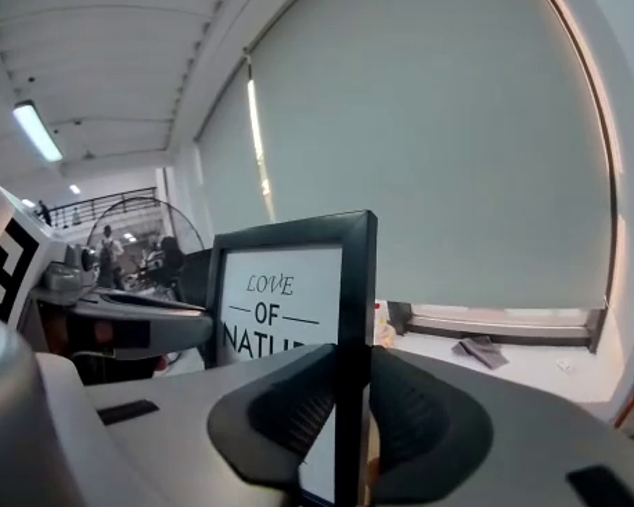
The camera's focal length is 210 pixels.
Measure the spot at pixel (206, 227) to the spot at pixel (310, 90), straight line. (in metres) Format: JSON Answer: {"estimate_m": 2.80}
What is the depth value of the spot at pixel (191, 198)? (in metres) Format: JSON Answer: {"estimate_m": 3.09}
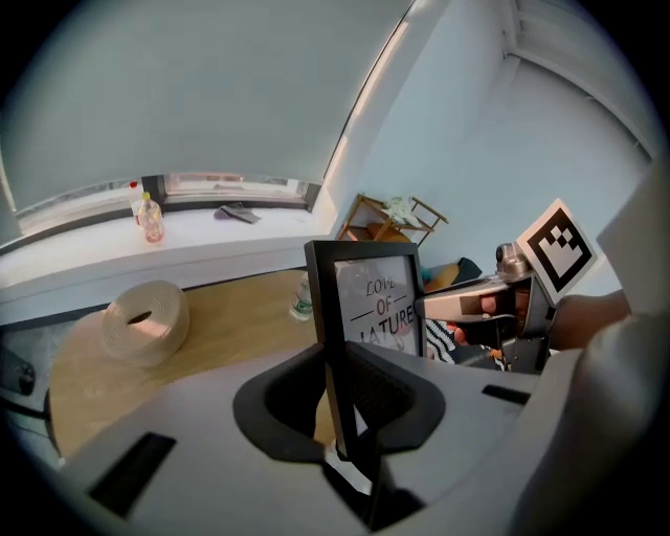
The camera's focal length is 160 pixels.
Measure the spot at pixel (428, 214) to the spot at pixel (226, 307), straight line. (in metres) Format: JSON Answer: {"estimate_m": 1.83}
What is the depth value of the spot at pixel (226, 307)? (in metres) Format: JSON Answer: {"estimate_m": 0.42}
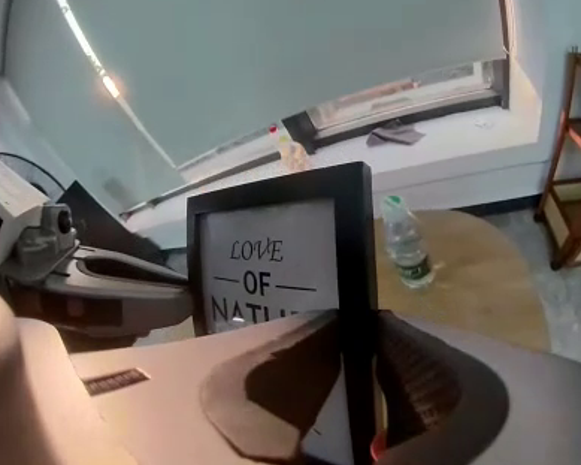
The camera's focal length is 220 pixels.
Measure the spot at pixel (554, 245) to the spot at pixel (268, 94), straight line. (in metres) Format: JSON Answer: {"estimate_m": 1.50}
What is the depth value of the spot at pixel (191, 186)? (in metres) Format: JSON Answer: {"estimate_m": 1.80}
